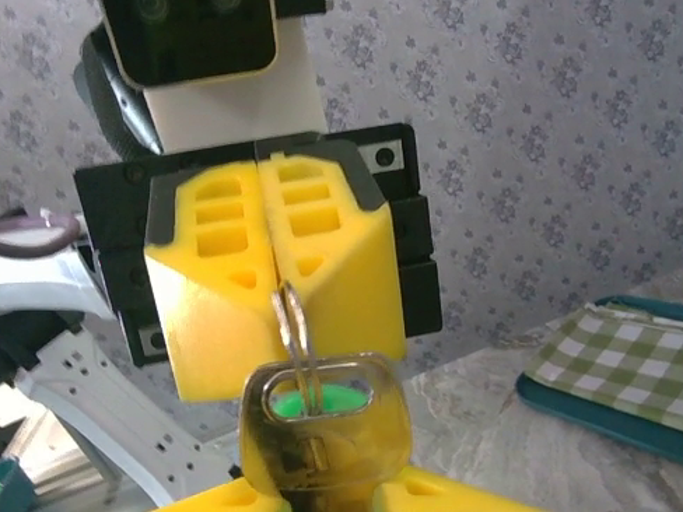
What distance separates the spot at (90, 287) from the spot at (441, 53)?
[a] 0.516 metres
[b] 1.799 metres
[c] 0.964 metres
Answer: a
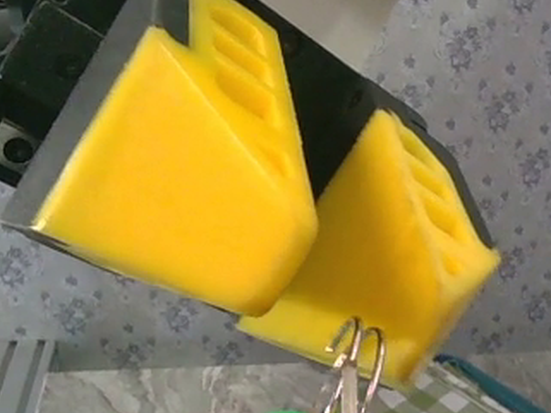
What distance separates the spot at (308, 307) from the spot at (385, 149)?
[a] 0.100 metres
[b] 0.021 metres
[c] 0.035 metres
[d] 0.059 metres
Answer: c
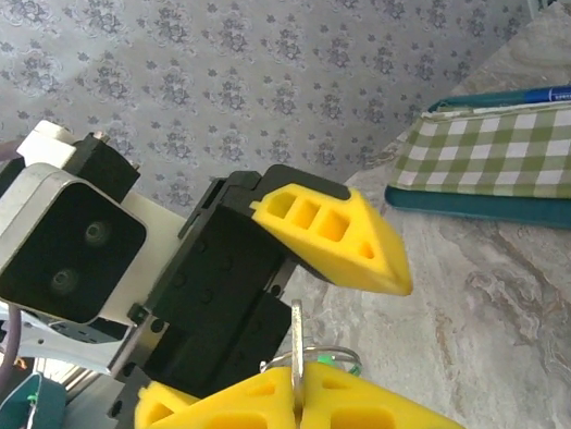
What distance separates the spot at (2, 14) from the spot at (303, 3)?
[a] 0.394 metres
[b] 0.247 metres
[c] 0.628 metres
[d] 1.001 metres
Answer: a
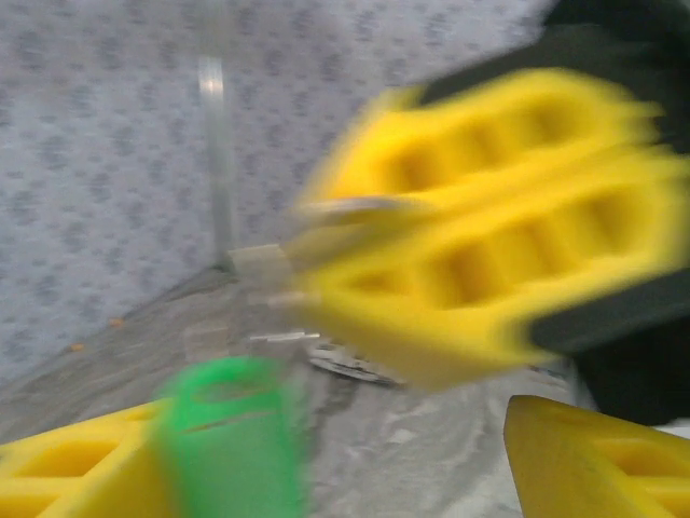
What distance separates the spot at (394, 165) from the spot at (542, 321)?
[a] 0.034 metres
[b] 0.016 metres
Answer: a
